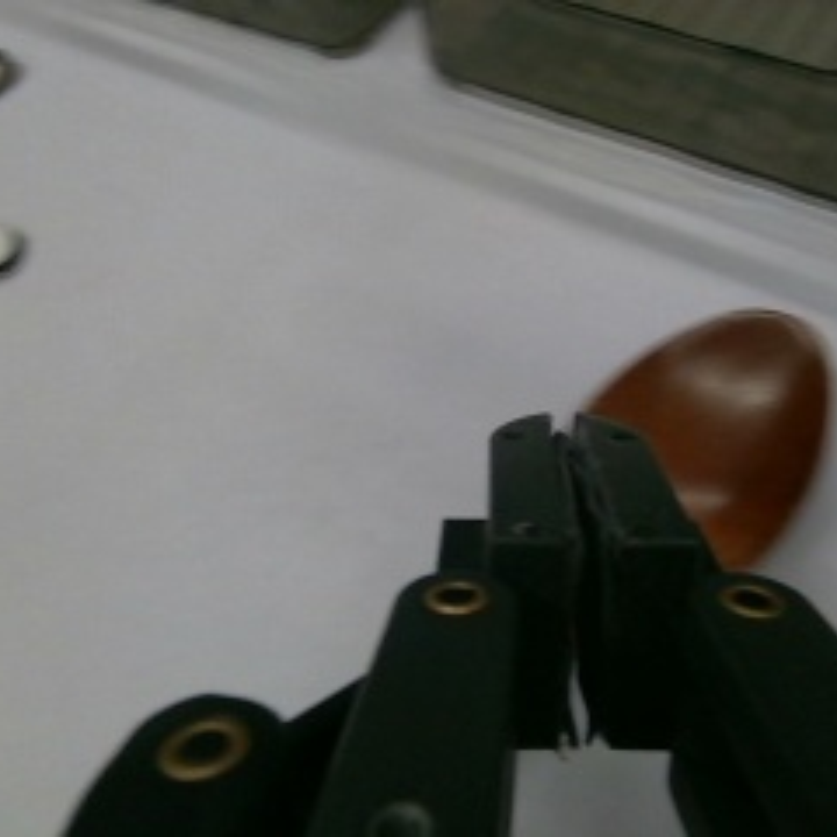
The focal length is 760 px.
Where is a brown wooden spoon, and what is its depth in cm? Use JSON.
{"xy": [720, 420], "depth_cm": 12.9}
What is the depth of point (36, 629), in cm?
14.2
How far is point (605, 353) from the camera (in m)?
0.16
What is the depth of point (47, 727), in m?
0.13
